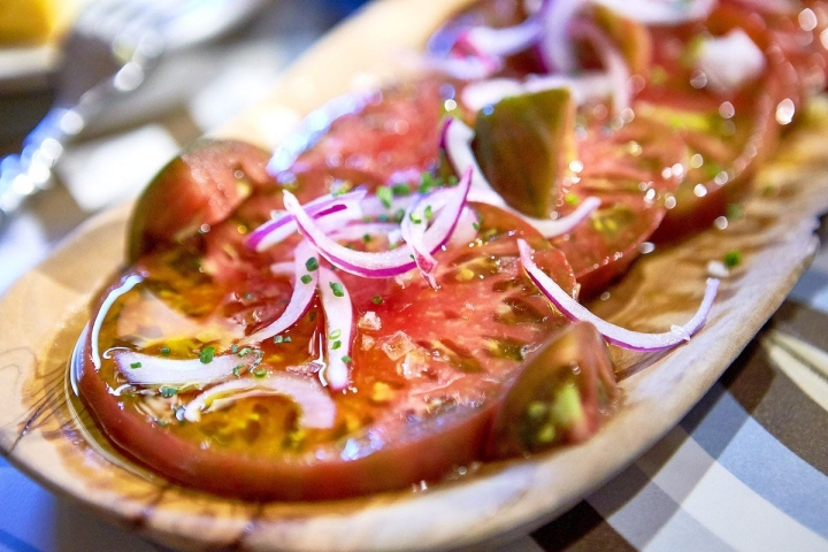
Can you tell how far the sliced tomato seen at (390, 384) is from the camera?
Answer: approximately 19.8 cm
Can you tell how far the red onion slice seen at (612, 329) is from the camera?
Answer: approximately 21.2 cm
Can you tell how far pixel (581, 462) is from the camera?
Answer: approximately 18.6 cm
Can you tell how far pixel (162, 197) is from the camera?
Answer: approximately 23.4 cm
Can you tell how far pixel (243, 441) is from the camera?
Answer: approximately 19.0 cm
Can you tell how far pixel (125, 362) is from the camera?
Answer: approximately 20.5 cm
